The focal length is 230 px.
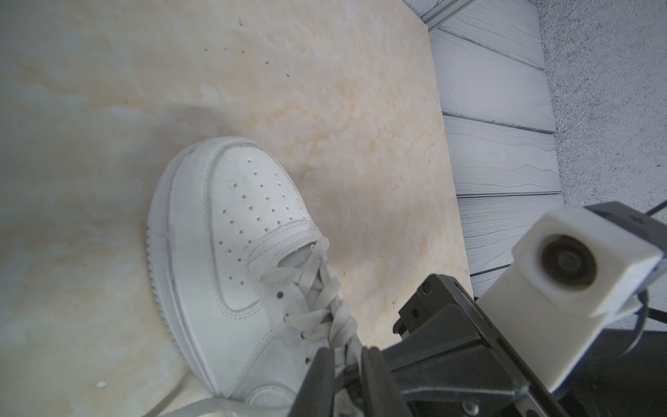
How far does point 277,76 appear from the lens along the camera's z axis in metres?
0.23

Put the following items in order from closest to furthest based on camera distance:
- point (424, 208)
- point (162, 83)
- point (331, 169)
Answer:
1. point (162, 83)
2. point (331, 169)
3. point (424, 208)

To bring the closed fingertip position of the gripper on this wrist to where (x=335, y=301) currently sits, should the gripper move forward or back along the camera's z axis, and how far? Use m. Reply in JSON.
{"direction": "forward", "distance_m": 0.046}

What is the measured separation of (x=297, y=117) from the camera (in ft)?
0.79

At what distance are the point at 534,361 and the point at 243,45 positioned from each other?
11.19 inches

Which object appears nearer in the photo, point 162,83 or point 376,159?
point 162,83

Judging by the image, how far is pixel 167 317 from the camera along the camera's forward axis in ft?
0.45

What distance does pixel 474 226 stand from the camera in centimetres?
64.9

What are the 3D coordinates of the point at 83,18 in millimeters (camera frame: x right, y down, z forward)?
(-146, -107, 133)

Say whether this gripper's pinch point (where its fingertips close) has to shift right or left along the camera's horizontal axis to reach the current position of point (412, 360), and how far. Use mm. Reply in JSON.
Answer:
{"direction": "right", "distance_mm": 32}

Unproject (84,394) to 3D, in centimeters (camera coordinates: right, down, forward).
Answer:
(-13.3, 8.3, 12.0)

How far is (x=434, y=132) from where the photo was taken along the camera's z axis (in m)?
0.54

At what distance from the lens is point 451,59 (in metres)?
0.58

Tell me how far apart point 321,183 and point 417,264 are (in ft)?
0.80

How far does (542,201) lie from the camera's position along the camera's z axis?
1.829 feet

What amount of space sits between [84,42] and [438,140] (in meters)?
0.57

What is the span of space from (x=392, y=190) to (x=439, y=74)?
425 mm

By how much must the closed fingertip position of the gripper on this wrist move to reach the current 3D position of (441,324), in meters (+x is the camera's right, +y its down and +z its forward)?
(0.051, -0.001, 0.026)

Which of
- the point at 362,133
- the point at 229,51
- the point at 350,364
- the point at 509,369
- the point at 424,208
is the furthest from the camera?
the point at 424,208

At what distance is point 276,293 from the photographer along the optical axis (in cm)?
13.4

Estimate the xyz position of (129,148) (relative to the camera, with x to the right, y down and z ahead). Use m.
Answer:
(-0.129, -0.041, 0.141)

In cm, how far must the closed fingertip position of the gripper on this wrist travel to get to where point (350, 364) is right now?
3.6

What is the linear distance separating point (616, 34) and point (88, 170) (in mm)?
799

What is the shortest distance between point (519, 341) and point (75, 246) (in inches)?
8.99

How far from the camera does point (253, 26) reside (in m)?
0.21

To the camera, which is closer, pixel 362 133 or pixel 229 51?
pixel 229 51
